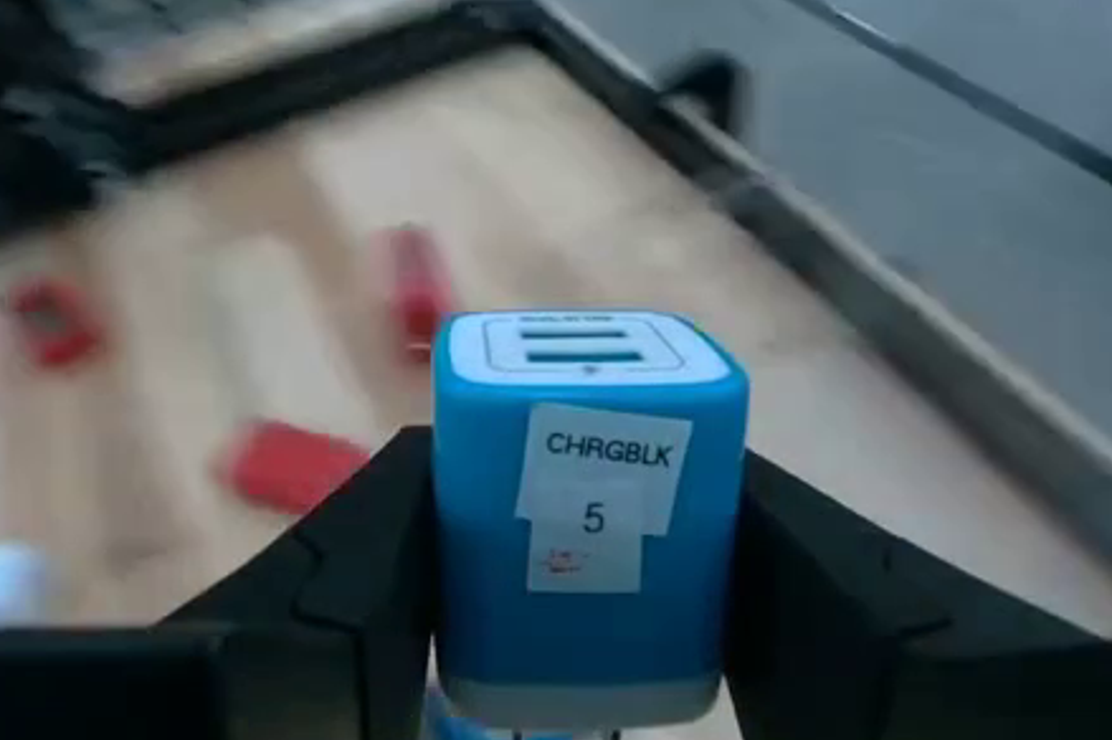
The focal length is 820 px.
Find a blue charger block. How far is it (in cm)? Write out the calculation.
Pixel: (588, 399)
Opposite edges: (439, 520), (733, 520)
Size in pixels = 733 - 439 = 294 px
Physical size ≈ 2.9 cm
Depth = focal length · physical size / size in pixels = 820 · 2.9 / 294 = 8.1 cm
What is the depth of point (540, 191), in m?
0.51
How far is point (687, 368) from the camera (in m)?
0.08
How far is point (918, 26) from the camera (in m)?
2.30
